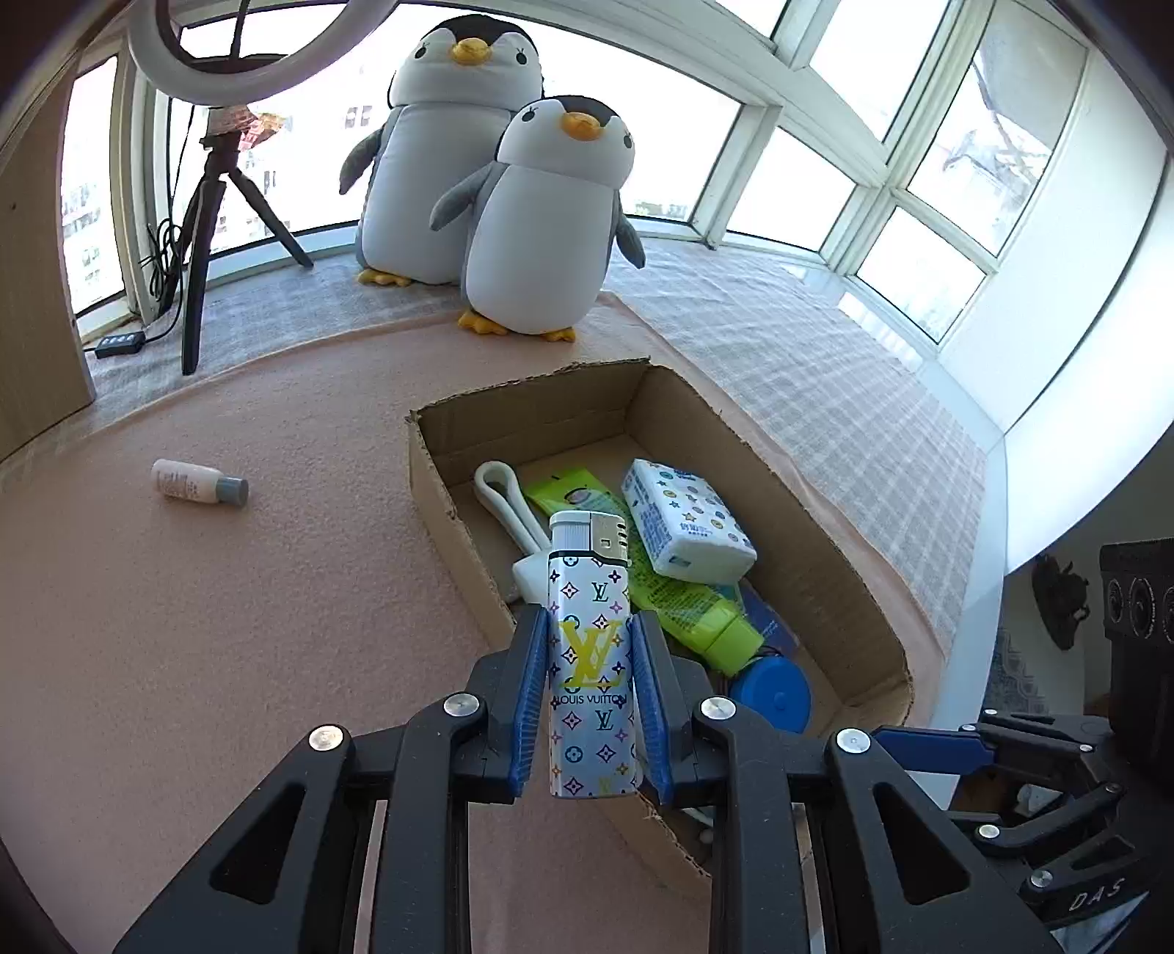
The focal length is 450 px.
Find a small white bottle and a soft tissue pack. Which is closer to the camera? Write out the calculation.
Small white bottle: pixel (202, 478), depth ≈ 18.8 cm
Soft tissue pack: pixel (690, 534), depth ≈ 20.9 cm
Compare the depths: 18.8 < 20.9
Answer: small white bottle
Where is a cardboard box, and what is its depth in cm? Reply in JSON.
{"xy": [596, 419], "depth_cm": 29.5}
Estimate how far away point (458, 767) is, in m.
0.067
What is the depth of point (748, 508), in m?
0.265
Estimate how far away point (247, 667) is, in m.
0.160
